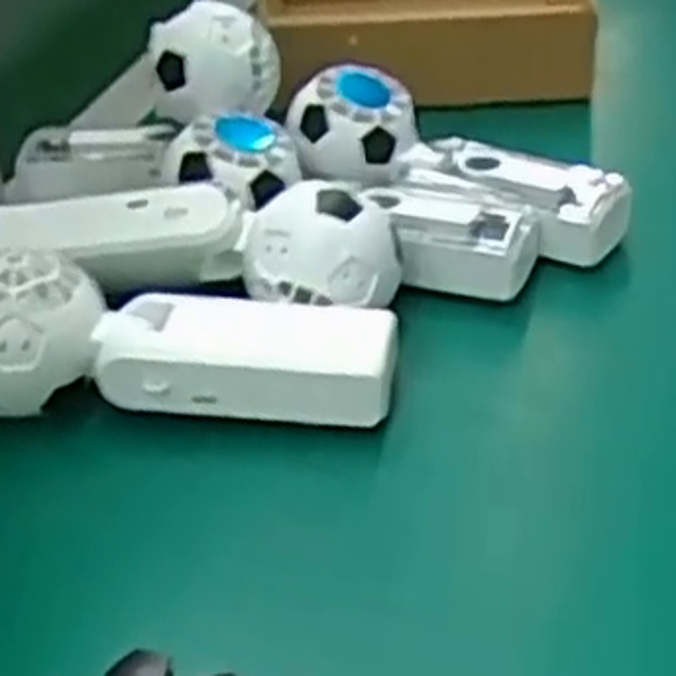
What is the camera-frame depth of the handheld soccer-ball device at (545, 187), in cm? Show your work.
Edges: (290, 102), (628, 223)
Physical span across the line of sight ≈ 16.8 cm
Span in pixels = sqrt((628 - 290)^2 + (223 - 102)^2) = 359 px
Focal length ≈ 1220 px
Depth = focal length * physical span / span in pixels = 1220 * 16.8 / 359 = 57.1 cm
